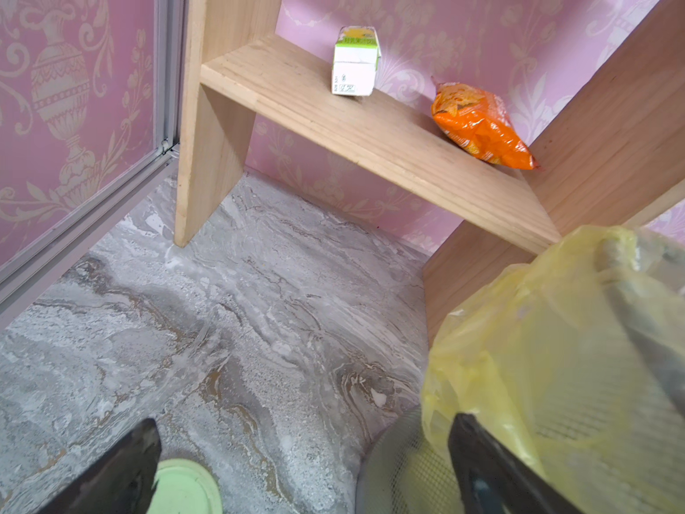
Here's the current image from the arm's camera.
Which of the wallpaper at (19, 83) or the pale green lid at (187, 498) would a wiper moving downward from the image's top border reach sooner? the wallpaper
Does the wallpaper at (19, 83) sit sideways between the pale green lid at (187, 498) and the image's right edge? no
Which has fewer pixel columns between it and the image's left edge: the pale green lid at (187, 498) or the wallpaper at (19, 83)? the wallpaper
